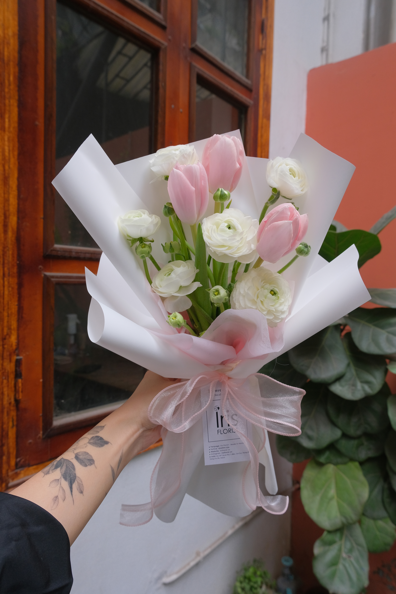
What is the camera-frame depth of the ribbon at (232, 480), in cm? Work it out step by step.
Opposite edges: (121, 508), (286, 508)
Actual size across the view ≈ 18.8 cm
Apparent size = 286 − 121 = 165 px
Focal length ≈ 410 px
Distance from the camera = focal length × actual size / apparent size = 410 × 18.8 / 165 = 46.7 cm
